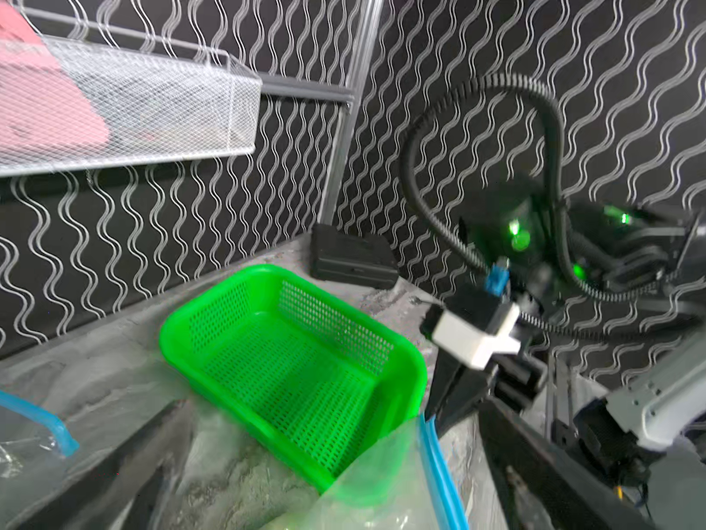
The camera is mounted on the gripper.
Question: how far is it pixel (680, 86) to pixel (137, 35)
[centimetres] Format: JSON
Answer: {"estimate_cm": 86.4}

Question: How far does the camera sit from pixel (680, 86) (centimetres)? Format: JSON
Answer: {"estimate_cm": 51.7}

Question: How far from the camera would you say pixel (137, 35) is (centimetres)? Format: JSON
Answer: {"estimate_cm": 38.2}

Question: Please report the distance between the lens and pixel (228, 381). [centimetres] Format: JSON
Answer: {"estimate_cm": 48.4}

Question: Depth reading at pixel (301, 188) (centimetres)? Format: JSON
Answer: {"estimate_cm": 86.2}

Question: Which sits in front relative to the camera, pixel (476, 154) or pixel (80, 138)? Format: JSON
Answer: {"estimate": "pixel (80, 138)"}

